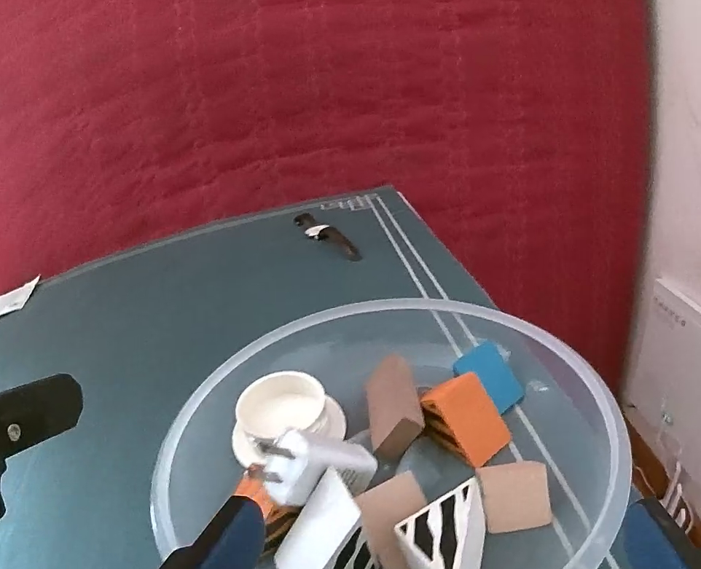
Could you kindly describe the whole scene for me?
A large translucent bowl sits in front of the camera on a dark blue-green table, holding a white cup and saucer, a white plug adapter and assorted blocks in tan, orange, blue and striped patterns. A small dark curved item with a white band lies near the table's far corner. Behind the table is a deep red fabric-like surface, with a pale wall on the right.
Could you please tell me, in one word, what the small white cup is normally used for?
Drinking
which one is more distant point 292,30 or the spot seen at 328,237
Point 292,30
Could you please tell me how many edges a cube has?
A cube has twelve edges.
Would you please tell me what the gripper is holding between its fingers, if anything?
No object appears to be held.
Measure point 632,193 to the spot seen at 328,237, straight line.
619 millimeters
